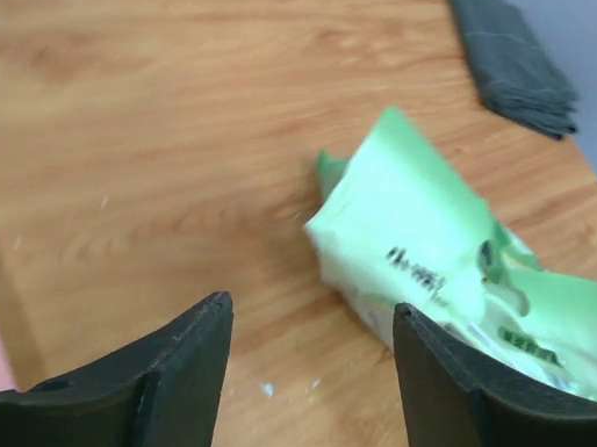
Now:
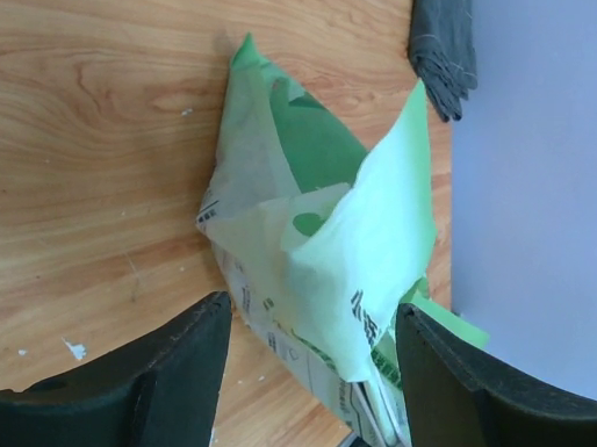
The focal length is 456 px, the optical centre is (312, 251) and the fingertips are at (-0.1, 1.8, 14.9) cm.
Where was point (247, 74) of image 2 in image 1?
[328, 174]
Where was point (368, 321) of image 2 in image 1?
[422, 270]
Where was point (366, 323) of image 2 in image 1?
[416, 271]
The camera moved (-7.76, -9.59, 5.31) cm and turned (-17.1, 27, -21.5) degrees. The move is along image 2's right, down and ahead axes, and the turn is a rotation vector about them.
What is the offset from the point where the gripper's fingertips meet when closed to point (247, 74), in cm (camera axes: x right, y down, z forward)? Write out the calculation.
Match in image 1: (328, 174)
Lens distortion: small
With the camera's turn undone = (328, 174) rotated by (17.1, -27, 21.5) degrees = (157, -23)
Shift in y = -23 - 74 = -97 px
Pixels from centre = -23 - 251 = -274 px
Depth = (focal length * move down - pixels from centre * move ahead) / shift = (456 * (-9.59) - (-274) * 5.31) / (-97) = (-4373.04 - (-1454.94)) / (-97) = -2918.1 / (-97) = 30.1 cm
Right of the camera = (x - centre x) * depth / focal length = (247 - 312) * 30.1 / 456 = -4.3 cm
Down from the camera = (y - centre y) * depth / focal length = (74 - 251) * 30.1 / 456 = -11.7 cm
From the fingertips = (right, down, depth) - fingertips = (-4.3, -11.7, 30.1) - (-0.1, 1.8, 14.9) = (-4.2, -13.5, 15.2) cm
Is that point where the fingertips would close? no
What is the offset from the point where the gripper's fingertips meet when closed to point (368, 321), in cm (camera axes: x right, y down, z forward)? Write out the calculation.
Match in image 1: (422, 270)
Lens distortion: small
With the camera's turn undone = (422, 270) rotated by (17.1, -27, 21.5) degrees = (218, 131)
Shift in y = 131 - 321 = -190 px
Pixels from centre = 131 - 251 = -120 px
Depth = (focal length * move down - pixels from centre * move ahead) / shift = (456 * (-9.59) - (-120) * 5.31) / (-190) = (-4373.04 - (-637.2)) / (-190) = -3735.84 / (-190) = 19.7 cm
Right of the camera = (x - centre x) * depth / focal length = (368 - 312) * 19.7 / 456 = 2.4 cm
Down from the camera = (y - centre y) * depth / focal length = (321 - 251) * 19.7 / 456 = 3.0 cm
From the fingertips = (right, down, depth) - fingertips = (2.4, 3.0, 19.7) - (-0.1, 1.8, 14.9) = (2.5, 1.2, 4.8) cm
Is that point where the fingertips would close? no
